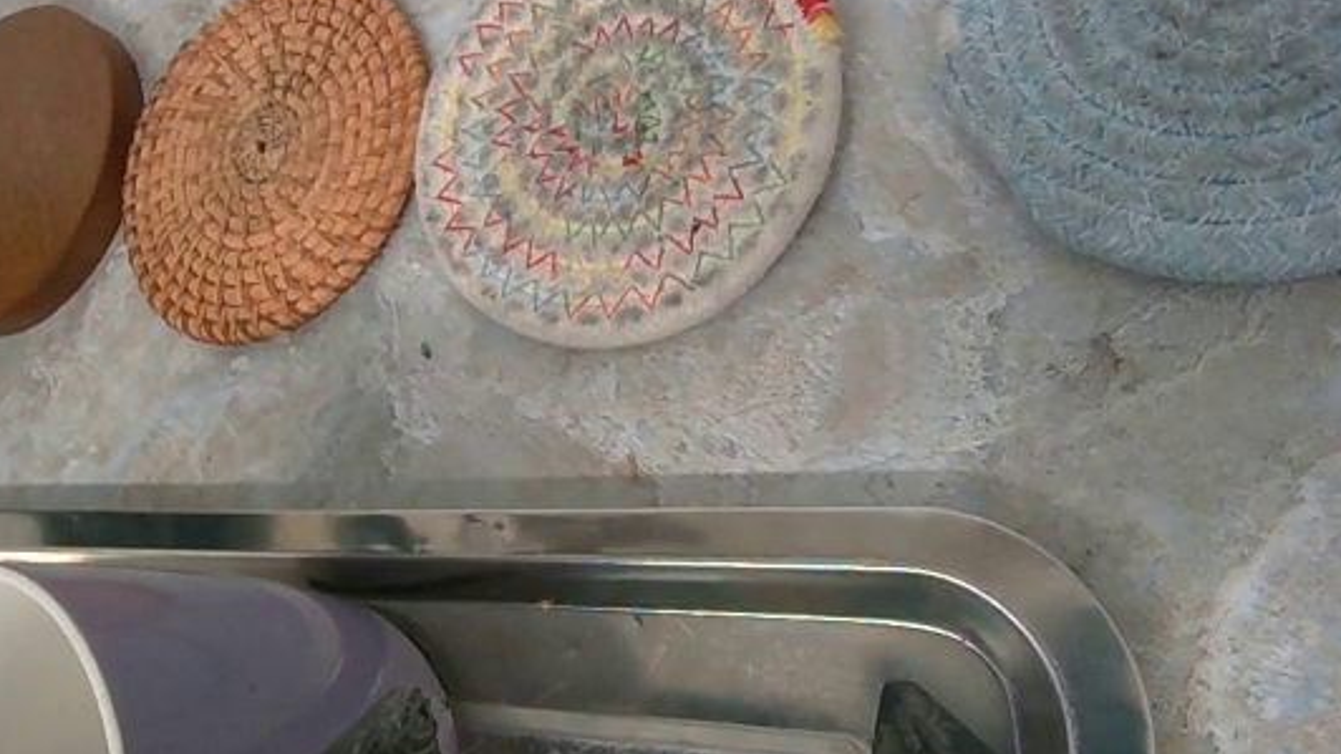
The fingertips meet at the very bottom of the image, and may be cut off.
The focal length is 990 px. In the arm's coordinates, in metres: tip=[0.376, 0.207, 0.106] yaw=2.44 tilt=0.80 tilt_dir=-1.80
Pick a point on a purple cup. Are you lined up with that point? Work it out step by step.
Purple cup: at (195, 704)
Going straight down, the gripper lands at: (877, 682)
Error right in the image: about -0.088 m
Error up in the image: about -0.001 m
Image right, in the arm's axes = (cos(yaw), sin(yaw)) = (cos(2.44), sin(2.44)) = (-0.764, 0.645)
Image up, in the arm's axes = (-sin(yaw), cos(yaw)) = (-0.645, -0.764)
Move = error right * image right + error up * image up = -0.088 * (-0.764, 0.645) + (-0.001) * (-0.645, -0.764) = (0.068, -0.056) m
Goal = tip + move = (0.376, 0.207) + (0.068, -0.056) = (0.444, 0.151) m
Length of the move = sqrt(0.068^2 + (-0.056)^2) = 0.088 m
Lined up (within 0.02 m)? 0.088 >= 0.02, so no
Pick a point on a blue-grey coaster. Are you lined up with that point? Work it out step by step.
Blue-grey coaster: at (1191, 21)
Going straight down, the gripper lands at: (877, 682)
Error right in the image: about 0.063 m
Error up in the image: about 0.112 m
Image right, in the arm's axes = (cos(yaw), sin(yaw)) = (cos(2.44), sin(2.44)) = (-0.764, 0.645)
Image up, in the arm's axes = (-sin(yaw), cos(yaw)) = (-0.645, -0.764)
Move = error right * image right + error up * image up = 0.063 * (-0.764, 0.645) + 0.112 * (-0.645, -0.764) = (-0.120, -0.045) m
Goal = tip + move = (0.376, 0.207) + (-0.120, -0.045) = (0.256, 0.162) m
Length of the move = sqrt((-0.120)^2 + (-0.045)^2) = 0.128 m
Lined up (within 0.02 m)? 0.128 >= 0.02, so no
